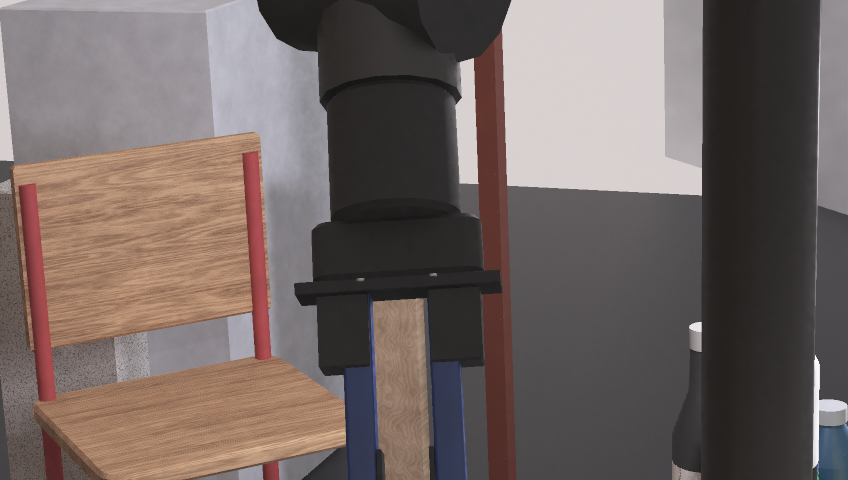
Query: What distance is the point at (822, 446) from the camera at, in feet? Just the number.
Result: 5.5
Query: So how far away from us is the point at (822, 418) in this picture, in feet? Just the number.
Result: 5.5
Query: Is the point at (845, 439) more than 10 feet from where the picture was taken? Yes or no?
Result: no
